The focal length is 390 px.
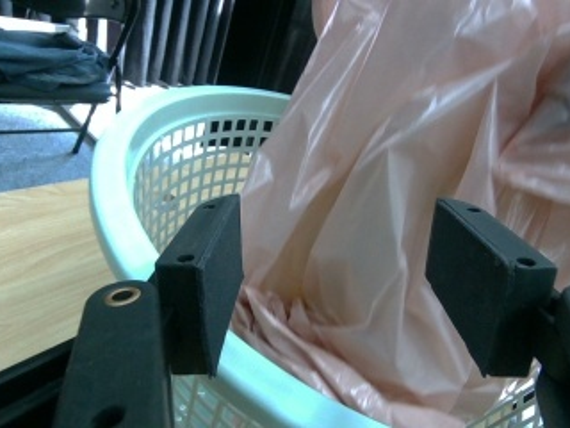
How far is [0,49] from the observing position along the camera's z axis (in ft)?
3.47

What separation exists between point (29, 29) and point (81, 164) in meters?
0.52

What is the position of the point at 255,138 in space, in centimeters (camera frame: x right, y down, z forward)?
(-2.1, -5.5, 28.5)

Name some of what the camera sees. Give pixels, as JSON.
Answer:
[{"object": "bag", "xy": [385, 134]}]

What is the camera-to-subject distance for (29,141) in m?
1.60

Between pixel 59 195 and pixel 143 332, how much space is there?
0.53 metres

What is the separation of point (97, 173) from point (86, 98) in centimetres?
124.7

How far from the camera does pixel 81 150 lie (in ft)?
5.46

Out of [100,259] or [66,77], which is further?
[66,77]

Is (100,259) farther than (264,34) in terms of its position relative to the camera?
No

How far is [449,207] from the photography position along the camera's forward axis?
11.0 cm

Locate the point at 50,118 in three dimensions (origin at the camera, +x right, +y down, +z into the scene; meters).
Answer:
(-1.025, -0.418, 1.730)

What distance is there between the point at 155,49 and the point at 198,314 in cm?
256.3

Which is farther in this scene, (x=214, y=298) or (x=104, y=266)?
(x=104, y=266)

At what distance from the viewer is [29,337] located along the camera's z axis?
0.35m

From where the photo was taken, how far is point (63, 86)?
1.15 metres

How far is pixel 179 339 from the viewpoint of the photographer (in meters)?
0.07

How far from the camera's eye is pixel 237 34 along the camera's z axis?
1.50 m
